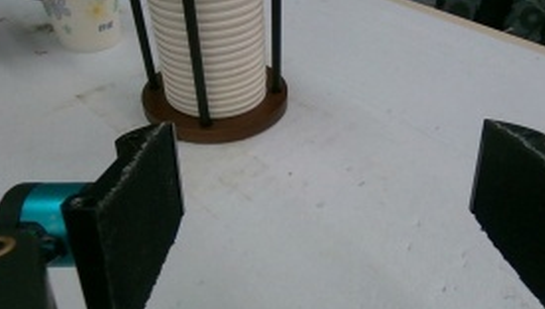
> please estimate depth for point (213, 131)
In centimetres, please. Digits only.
28.3
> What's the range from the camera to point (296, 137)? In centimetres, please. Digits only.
29.4
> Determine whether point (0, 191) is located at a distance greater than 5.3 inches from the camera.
Yes
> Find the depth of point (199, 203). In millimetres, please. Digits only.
246
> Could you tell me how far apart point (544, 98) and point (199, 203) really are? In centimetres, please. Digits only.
28.4
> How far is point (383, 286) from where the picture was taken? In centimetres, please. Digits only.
20.1
